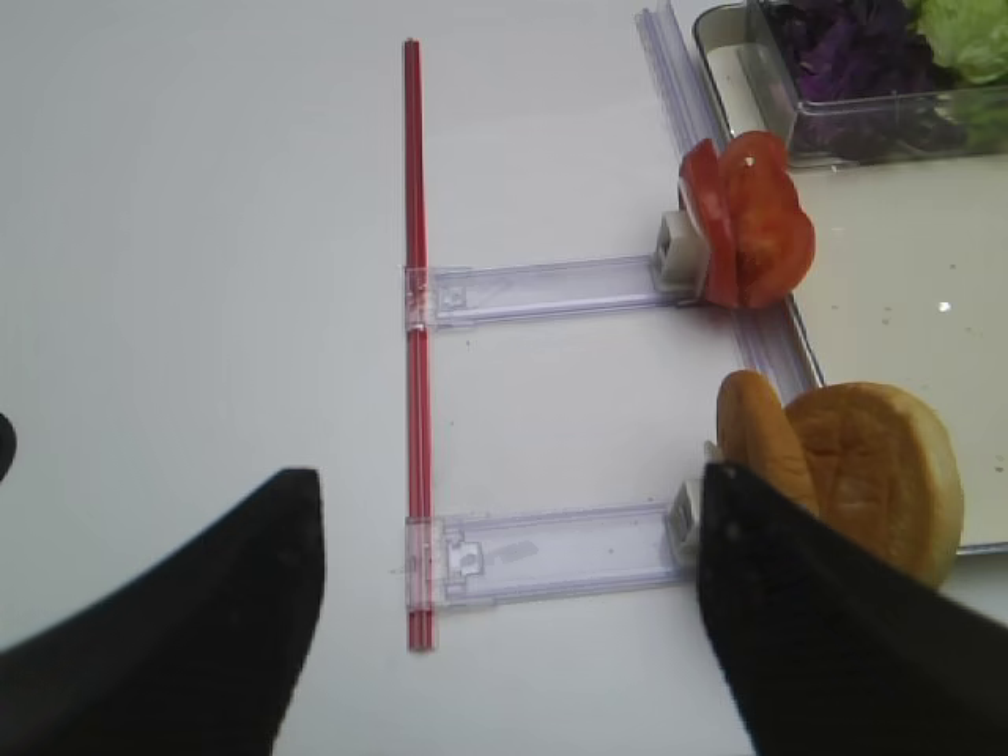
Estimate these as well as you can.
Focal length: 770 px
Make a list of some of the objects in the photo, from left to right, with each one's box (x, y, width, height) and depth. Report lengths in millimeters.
- red strip: [403, 39, 32, 611]; 318 mm
- clear plastic rail: [406, 502, 287, 108]; 334 mm
- clear plastic rail: [406, 255, 287, 74]; 411 mm
- clear plastic rail: [636, 0, 87, 156]; 479 mm
- red tomato slice: [680, 139, 59, 168]; 365 mm
- white tray: [698, 36, 310, 515]; 401 mm
- bread bun: [717, 370, 100, 143]; 265 mm
- red tomato slice: [720, 131, 69, 41]; 386 mm
- red tomato slice: [721, 161, 79, 55]; 376 mm
- red tomato slice: [736, 208, 78, 101]; 361 mm
- clear plastic container: [740, 0, 268, 167]; 432 mm
- purple lettuce: [767, 0, 195, 159]; 469 mm
- bread bun: [786, 383, 178, 203]; 278 mm

